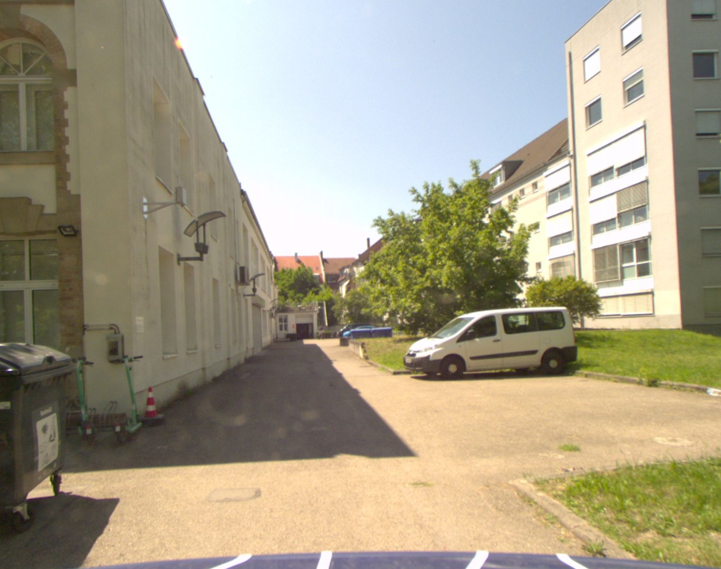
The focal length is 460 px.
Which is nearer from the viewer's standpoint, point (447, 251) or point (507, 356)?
point (507, 356)

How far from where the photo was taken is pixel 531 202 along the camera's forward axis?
37.6 metres

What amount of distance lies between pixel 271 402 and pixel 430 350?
475 cm

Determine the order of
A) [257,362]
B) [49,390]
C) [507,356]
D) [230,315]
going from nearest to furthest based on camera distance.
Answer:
[49,390]
[507,356]
[230,315]
[257,362]

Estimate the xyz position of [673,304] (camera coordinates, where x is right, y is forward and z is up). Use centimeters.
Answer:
(1614, 2530, -119)

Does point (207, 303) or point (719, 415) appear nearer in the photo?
point (719, 415)

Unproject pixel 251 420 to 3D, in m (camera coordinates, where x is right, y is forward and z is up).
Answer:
(-1.98, 7.95, -2.45)

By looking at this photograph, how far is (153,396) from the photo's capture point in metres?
8.29

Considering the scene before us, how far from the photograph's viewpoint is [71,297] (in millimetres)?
7338

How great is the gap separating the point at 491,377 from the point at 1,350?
483 inches

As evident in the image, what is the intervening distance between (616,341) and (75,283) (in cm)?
2012

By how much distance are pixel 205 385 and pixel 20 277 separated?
18.8 ft

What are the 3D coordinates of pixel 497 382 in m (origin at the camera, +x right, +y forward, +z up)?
(3.66, 12.64, -2.71)

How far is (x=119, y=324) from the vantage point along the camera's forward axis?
7.29m

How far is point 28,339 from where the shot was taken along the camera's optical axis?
293 inches

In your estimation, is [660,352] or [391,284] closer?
[660,352]

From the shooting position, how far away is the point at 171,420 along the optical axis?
8.15 m

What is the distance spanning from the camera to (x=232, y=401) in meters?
10.1

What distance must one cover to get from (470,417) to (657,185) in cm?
2442

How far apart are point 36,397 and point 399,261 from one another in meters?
20.8

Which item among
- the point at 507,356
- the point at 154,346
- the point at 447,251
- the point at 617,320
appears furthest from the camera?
the point at 617,320

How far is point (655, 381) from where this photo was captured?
408 inches

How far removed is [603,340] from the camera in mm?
19977
